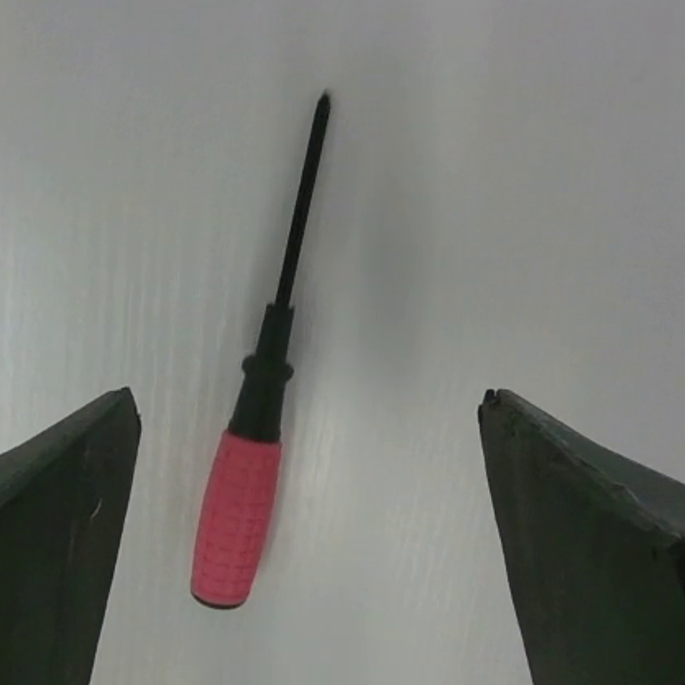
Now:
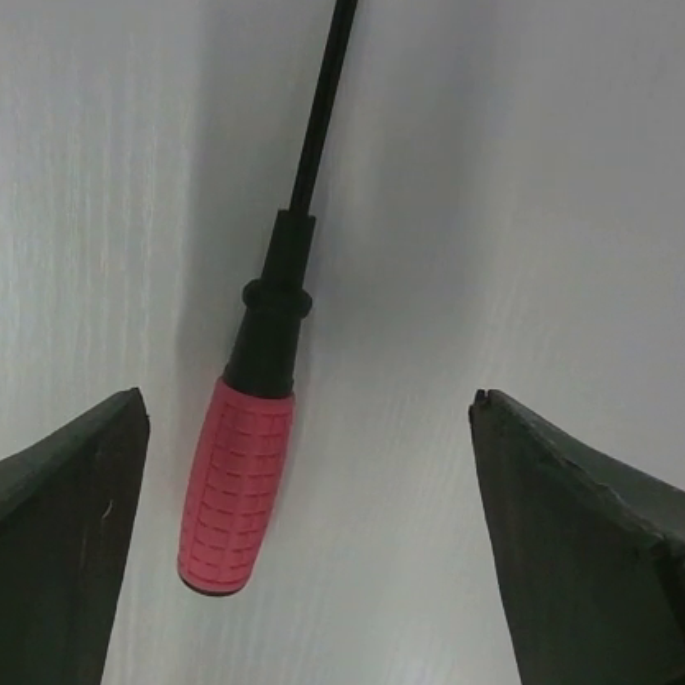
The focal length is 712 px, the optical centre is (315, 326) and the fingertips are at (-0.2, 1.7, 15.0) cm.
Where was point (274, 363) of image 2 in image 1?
[265, 415]
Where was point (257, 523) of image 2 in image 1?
[255, 543]
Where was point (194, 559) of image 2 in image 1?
[204, 576]
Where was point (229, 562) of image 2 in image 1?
[232, 577]
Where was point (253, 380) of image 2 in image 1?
[249, 428]
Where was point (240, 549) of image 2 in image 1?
[242, 566]
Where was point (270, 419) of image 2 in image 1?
[263, 459]
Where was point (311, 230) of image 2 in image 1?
[291, 318]
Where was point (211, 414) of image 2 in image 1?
[217, 460]
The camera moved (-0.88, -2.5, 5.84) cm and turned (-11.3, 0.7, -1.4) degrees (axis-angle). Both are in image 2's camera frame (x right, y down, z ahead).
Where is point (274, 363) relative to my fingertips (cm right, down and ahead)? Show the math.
In image 1: (265, 415)
Lens distortion: small
With the camera's turn undone = (265, 415) rotated by (11.3, -0.7, 1.4) degrees = (256, 273)
Disparity in y = 273 - 363 = -90 px
Pixels from centre = 273 - 326 = -53 px
Depth = (focal length · move down - pixels from centre · move ahead) / disparity = (712 · (-2.5) - (-53) · 5.84) / (-90) = (-1780 - (-309.52)) / (-90) = -1470.48 / (-90) = 16.3 cm
Right of the camera = (x - centre x) · depth / focal length = (274 - 315) · 16.3 / 712 = -0.9 cm
Down from the camera = (y - centre y) · depth / focal length = (363 - 326) · 16.3 / 712 = 0.8 cm
Offset = (right, down, depth) - fingertips = (-0.9, 0.8, 16.3) - (-0.2, 1.7, 15.0) = (-0.7, -0.9, 1.3) cm
If I closed now, would that point be between the fingertips? maybe
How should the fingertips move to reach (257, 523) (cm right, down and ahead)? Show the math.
In image 1: (255, 543)
Lens distortion: small
With the camera's turn undone = (255, 543) rotated by (11.3, -0.7, 1.4) degrees = (245, 395)
Disparity in y = 395 - 523 = -128 px
Pixels from centre = 395 - 326 = 69 px
Depth = (focal length · move down - pixels from centre · move ahead) / disparity = (712 · (-2.5) - 69 · 5.84) / (-128) = (-1780 - 402.96) / (-128) = -2182.96 / (-128) = 17.1 cm
Right of the camera = (x - centre x) · depth / focal length = (257 - 315) · 17.1 / 712 = -1.4 cm
Down from the camera = (y - centre y) · depth / focal length = (523 - 326) · 17.1 / 712 = 4.7 cm
Offset = (right, down, depth) - fingertips = (-1.4, 4.7, 17.1) - (-0.2, 1.7, 15.0) = (-1.2, 3.0, 2.1) cm
If I closed now, would that point be between the fingertips? no
